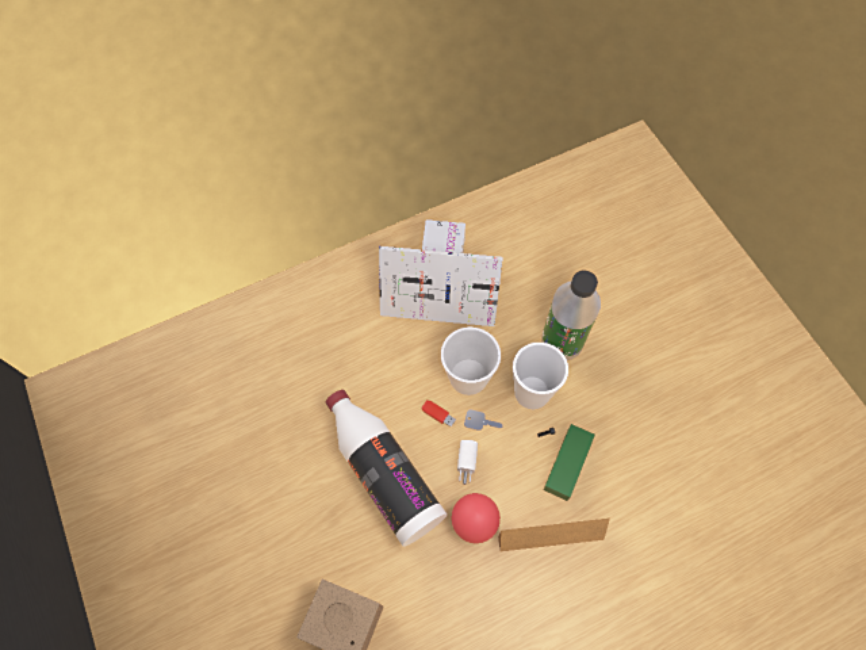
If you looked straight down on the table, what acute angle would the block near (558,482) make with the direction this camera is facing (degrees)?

27 deg

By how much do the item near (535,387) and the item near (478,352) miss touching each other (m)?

0.018 meters

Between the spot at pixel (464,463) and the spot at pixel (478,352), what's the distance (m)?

0.153 meters

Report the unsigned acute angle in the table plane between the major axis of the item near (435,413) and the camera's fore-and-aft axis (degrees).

55 deg

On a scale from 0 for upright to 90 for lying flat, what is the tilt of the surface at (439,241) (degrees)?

90 deg

